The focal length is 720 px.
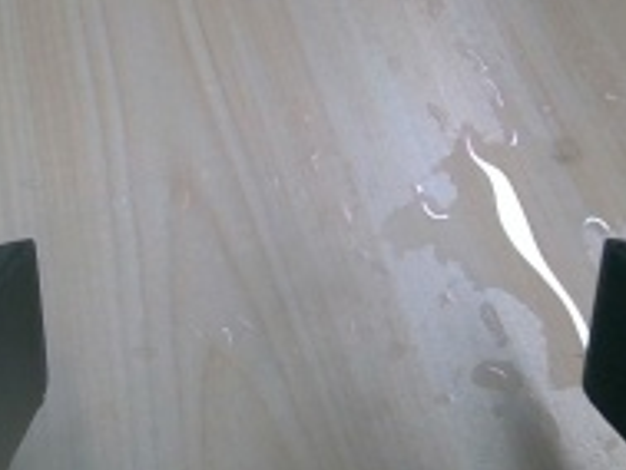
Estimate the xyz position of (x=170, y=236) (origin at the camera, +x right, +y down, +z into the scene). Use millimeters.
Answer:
(-31, 0, 155)

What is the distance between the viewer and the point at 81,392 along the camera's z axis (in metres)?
0.14

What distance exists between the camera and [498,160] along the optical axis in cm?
15.3

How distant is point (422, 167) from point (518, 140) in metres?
0.02

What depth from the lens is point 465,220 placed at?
0.15 m

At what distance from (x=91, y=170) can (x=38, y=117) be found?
23 mm

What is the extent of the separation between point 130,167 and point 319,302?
0.182 feet

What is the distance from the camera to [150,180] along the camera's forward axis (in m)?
0.16

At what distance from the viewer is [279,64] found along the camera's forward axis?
17.0cm

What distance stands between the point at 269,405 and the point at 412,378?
0.03 metres

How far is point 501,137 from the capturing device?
15.5 centimetres

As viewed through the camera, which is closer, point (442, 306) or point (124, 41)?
point (442, 306)

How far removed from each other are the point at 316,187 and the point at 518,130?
0.143 feet

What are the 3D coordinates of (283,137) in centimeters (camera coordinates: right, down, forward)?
(-0.7, -2.2, 16.2)

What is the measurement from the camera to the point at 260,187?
0.516 feet

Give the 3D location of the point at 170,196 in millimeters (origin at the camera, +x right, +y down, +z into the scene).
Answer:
(-32, -9, 159)

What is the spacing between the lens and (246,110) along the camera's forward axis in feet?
0.54

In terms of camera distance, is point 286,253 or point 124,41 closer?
point 286,253

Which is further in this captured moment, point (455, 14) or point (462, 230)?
point (455, 14)

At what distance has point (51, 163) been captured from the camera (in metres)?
0.17

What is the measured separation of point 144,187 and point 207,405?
0.171 ft
